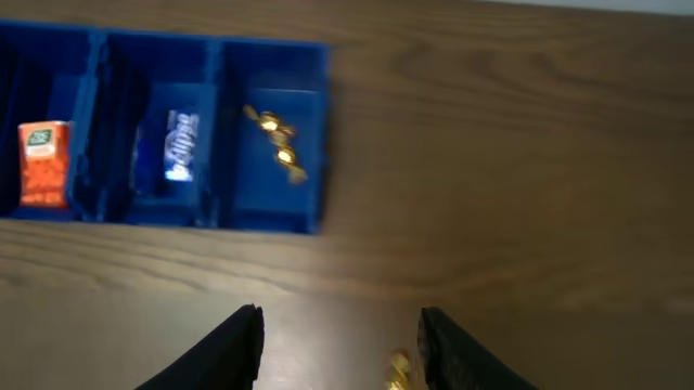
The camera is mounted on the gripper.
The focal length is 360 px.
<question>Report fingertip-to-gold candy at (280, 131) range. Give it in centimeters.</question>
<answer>30.0 cm</answer>
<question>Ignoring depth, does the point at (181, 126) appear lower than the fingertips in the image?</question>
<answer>no</answer>
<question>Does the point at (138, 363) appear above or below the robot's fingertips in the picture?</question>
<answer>below</answer>
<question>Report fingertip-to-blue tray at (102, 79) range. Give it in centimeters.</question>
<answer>31.6 cm</answer>
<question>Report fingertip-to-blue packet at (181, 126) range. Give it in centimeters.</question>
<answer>31.0 cm</answer>
